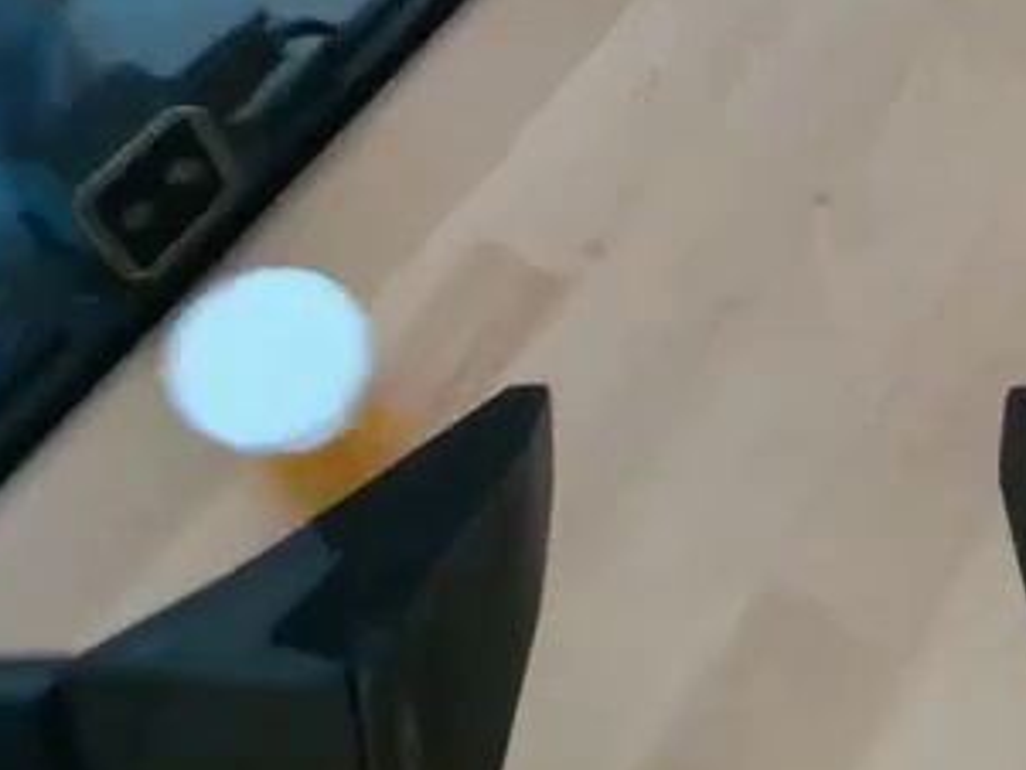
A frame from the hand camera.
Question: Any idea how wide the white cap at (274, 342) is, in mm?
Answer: Close to 46 millimetres.

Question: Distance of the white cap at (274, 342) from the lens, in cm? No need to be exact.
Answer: Around 25 centimetres.

